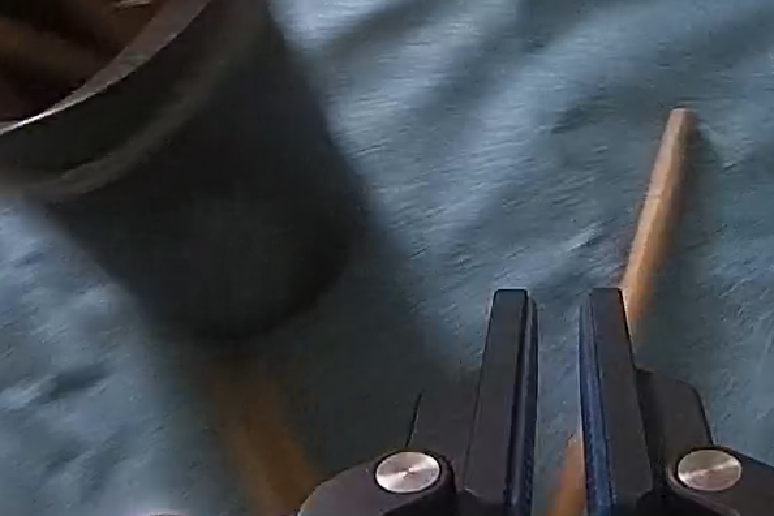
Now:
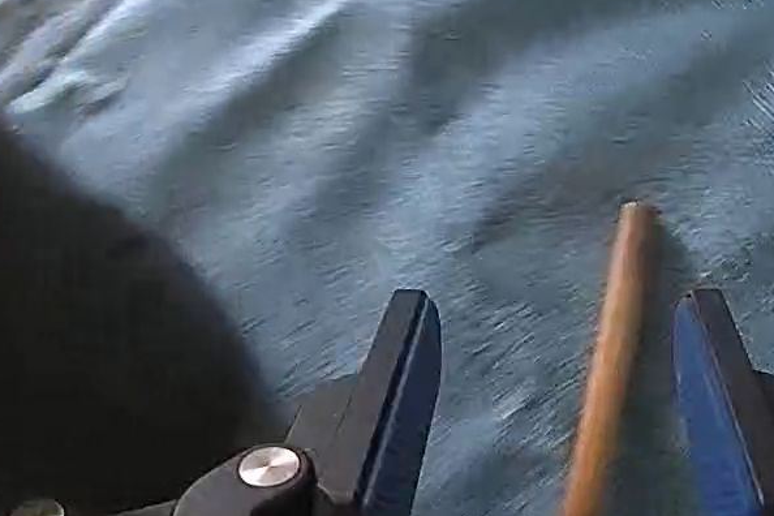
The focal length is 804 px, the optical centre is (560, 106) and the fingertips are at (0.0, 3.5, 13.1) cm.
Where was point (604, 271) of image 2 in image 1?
[655, 154]
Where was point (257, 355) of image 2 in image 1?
[380, 193]
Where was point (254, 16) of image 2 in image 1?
out of view
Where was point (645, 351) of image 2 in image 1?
[687, 209]
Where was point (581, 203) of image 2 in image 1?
[641, 109]
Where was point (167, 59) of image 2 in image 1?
out of view
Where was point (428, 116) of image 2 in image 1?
[529, 40]
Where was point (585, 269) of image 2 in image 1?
[642, 151]
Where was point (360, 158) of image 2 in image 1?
[474, 64]
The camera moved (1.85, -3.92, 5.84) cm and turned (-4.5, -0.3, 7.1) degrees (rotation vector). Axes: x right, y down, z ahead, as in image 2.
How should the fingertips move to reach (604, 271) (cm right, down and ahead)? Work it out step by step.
In image 1: (655, 154)
Lens distortion: small
With the camera's turn undone = (655, 154) rotated by (4.5, 0.3, -7.1) degrees = (660, 79)
Shift in y = 79 - 271 = -192 px
Pixels from centre = 79 - 106 = -27 px
Depth = (focal length × move down - pixels from centre × move ahead) / shift = (804 × (-3.92) - (-27) × 5.84) / (-192) = (-3151.68 - (-157.68)) / (-192) = -2994 / (-192) = 15.6 cm
Right of the camera = (x - centre x) × depth / focal length = (604 - 560) × 15.6 / 804 = 0.9 cm
Down from the camera = (y - centre y) × depth / focal length = (271 - 106) × 15.6 / 804 = 3.2 cm
Offset = (right, down, depth) - fingertips = (0.9, 3.2, 15.6) - (0.0, 3.5, 13.1) = (0.9, -0.3, 2.5) cm
Between the fingers? no
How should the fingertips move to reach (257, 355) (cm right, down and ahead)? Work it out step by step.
In image 1: (380, 193)
Lens distortion: too large to triangulate
Depth ≈ 15.6 cm
Right of the camera ≈ -6.4 cm
Down from the camera ≈ 5.3 cm
Offset = (right, down, depth) - fingertips = (-6.4, 5.3, 15.6) - (0.0, 3.5, 13.1) = (-6.4, 1.8, 2.5) cm
Between the fingers? no
